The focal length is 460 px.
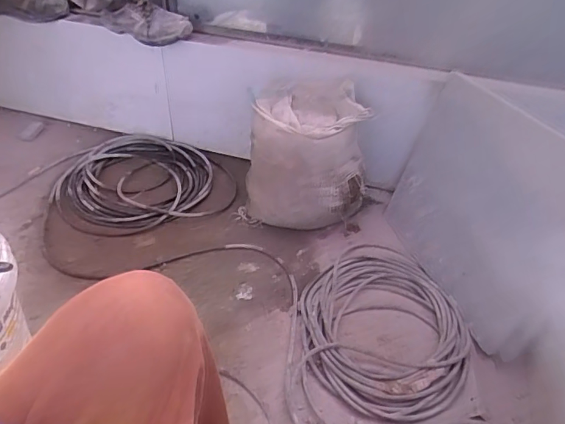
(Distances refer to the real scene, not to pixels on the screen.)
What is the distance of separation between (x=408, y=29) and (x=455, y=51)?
0.164 m

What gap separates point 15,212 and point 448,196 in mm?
1100

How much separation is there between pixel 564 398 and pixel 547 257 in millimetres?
223

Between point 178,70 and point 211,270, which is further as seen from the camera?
point 178,70

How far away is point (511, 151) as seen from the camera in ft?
2.888

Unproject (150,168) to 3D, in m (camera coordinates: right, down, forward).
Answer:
(-0.398, -0.131, 1.376)

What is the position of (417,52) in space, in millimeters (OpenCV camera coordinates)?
(377, -445, 1275)

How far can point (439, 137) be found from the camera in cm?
109.7

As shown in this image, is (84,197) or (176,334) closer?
(176,334)

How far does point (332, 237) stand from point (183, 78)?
645mm

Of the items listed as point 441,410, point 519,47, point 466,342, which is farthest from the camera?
point 519,47

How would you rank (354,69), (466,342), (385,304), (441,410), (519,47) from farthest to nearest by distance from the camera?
(519,47)
(354,69)
(385,304)
(466,342)
(441,410)

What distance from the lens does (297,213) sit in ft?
3.618

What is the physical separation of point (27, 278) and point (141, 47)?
2.224 ft

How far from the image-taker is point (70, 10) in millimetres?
1286

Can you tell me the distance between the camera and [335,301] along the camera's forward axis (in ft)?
3.306

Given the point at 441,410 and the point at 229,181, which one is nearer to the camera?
the point at 441,410

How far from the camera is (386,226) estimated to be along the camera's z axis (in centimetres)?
119.8

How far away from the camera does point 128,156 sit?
1.394 meters

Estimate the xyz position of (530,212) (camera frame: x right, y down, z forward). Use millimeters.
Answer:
(458, 2, 843)

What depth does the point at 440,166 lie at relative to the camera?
3.481 feet

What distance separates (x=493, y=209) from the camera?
904 mm

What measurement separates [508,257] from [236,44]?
875mm
